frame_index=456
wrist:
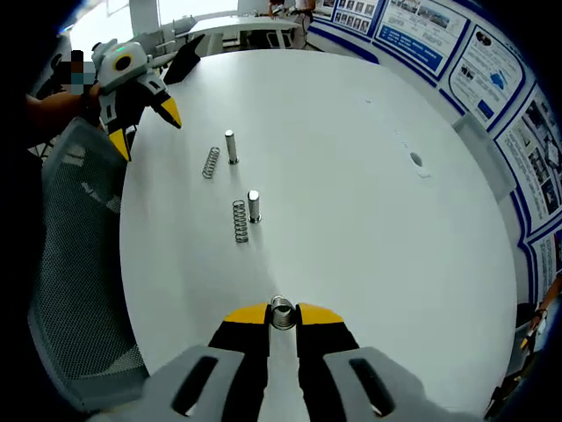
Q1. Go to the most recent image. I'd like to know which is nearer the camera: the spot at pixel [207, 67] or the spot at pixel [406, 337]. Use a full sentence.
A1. In the comparison between the spot at pixel [207, 67] and the spot at pixel [406, 337], the closer to the camera is the spot at pixel [406, 337].

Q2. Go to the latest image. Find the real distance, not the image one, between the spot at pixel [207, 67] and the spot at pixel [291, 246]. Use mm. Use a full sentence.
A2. In the real scene, the spot at pixel [207, 67] and the spot at pixel [291, 246] are separated by 621 millimeters, point to point.

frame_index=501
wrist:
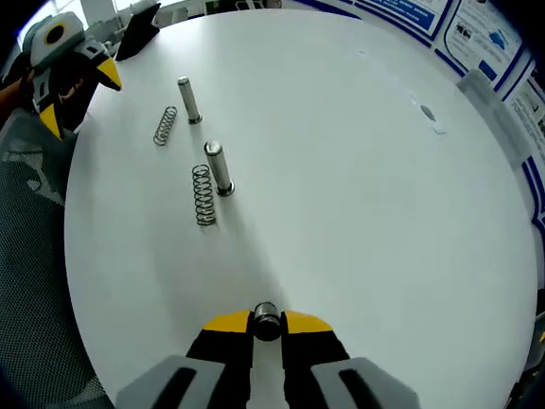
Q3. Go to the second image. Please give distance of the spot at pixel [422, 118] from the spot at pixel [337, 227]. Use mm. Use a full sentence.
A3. A string stretched from the spot at pixel [422, 118] to the spot at pixel [337, 227] would measure 280 millimeters.

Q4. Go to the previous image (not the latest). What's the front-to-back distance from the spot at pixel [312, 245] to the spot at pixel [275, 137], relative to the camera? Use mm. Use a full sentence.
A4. With the spot at pixel [312, 245] set to zero depth, the spot at pixel [275, 137] sits at 68 millimeters.

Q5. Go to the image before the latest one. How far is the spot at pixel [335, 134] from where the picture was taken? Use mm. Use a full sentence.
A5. From where the picture was taken, the spot at pixel [335, 134] is about 318 millimeters away.

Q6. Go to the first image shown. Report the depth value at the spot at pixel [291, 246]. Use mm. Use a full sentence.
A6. The camera sees the spot at pixel [291, 246] at a depth of 224 millimeters.

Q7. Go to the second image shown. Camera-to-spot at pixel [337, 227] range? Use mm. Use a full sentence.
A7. The spot at pixel [337, 227] lies at roughly 163 millimeters from the camera.

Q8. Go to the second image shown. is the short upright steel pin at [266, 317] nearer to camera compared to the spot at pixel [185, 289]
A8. Yes.

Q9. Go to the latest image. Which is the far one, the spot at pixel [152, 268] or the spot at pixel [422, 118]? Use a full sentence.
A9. Of the pair the spot at pixel [152, 268] and the spot at pixel [422, 118], the one farther out is the spot at pixel [422, 118].

